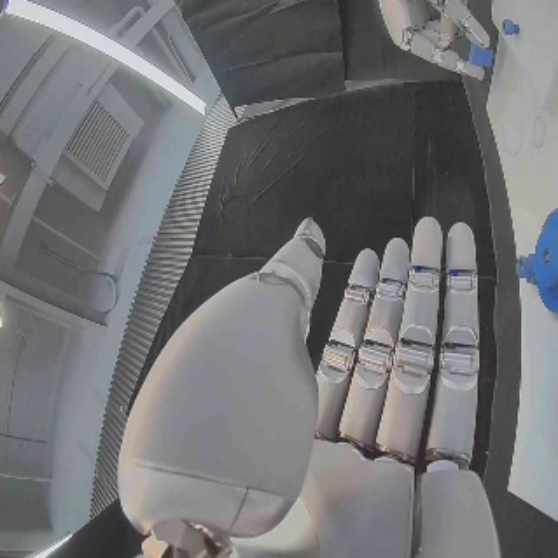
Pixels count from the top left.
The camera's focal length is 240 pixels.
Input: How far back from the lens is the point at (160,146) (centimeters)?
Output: 198 centimeters
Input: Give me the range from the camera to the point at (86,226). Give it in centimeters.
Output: 155 centimeters
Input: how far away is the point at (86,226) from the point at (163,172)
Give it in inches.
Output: 29 inches
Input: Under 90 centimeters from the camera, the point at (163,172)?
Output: no
